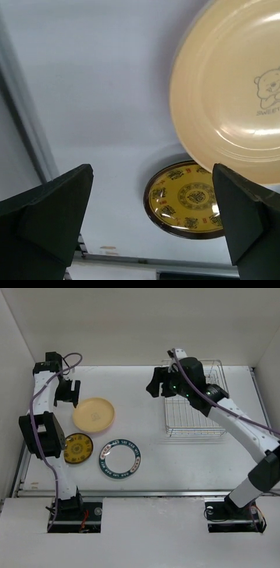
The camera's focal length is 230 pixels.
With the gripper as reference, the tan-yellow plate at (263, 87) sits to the right.
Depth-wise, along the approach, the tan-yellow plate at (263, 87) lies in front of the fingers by 0.109 meters.
